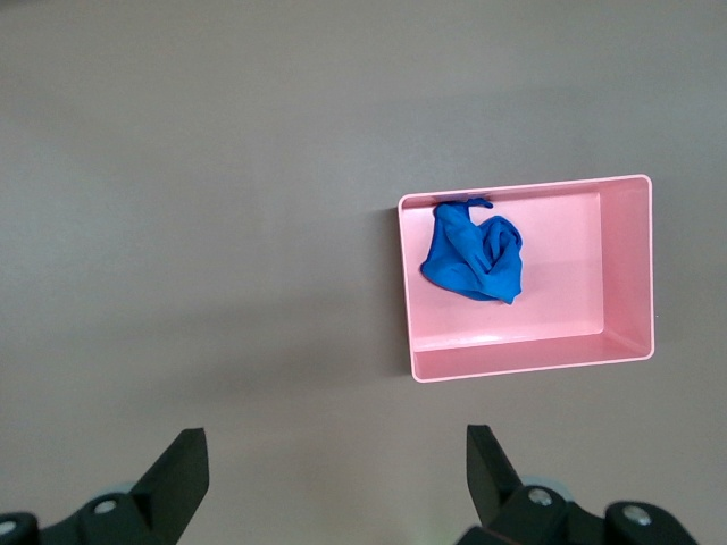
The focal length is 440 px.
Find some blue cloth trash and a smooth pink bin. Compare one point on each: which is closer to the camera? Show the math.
Blue cloth trash: at (473, 261), depth ≈ 58.6 cm
Smooth pink bin: at (582, 311), depth ≈ 66.5 cm
Depths: 58.6 < 66.5
Closer: blue cloth trash
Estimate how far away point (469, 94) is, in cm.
62.4
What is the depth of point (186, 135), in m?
0.621
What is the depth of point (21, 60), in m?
0.604
